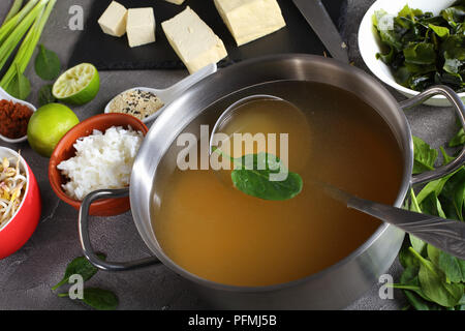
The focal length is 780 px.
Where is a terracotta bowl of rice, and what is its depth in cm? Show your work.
Pixel: (96, 160)
Edge pixels: (67, 203), (128, 115)
Span in pixels = sqrt((128 - 67)**2 + (203 - 115)**2) = 107 px
Real span ~ 10.1 cm
Depth = focal length * real span / span in pixels = 780 * 10.1 / 107 = 73.6 cm
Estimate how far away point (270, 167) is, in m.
0.65
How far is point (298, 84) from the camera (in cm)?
70.9
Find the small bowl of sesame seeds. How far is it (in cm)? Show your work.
Pixel: (154, 97)
Edge pixels: (105, 112), (216, 69)
Span in pixels = sqrt((216 - 105)**2 + (112 - 69)**2) = 119 px
Real span ~ 12.4 cm
Depth = focal length * real span / span in pixels = 780 * 12.4 / 119 = 81.3 cm
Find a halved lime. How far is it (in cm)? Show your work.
Pixel: (78, 85)
Edge pixels: (55, 96), (97, 74)
Span in pixels = sqrt((97 - 55)**2 + (96 - 74)**2) = 47 px
Real span ~ 5.1 cm
Depth = focal length * real span / span in pixels = 780 * 5.1 / 47 = 84.6 cm
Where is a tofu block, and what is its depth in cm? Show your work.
Pixel: (193, 40)
Edge pixels: (172, 19), (215, 62)
Span in pixels = sqrt((215 - 172)**2 + (62 - 19)**2) = 61 px
Real span ~ 6.7 cm
Depth = focal length * real span / span in pixels = 780 * 6.7 / 61 = 85.7 cm
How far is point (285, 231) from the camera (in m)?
0.64
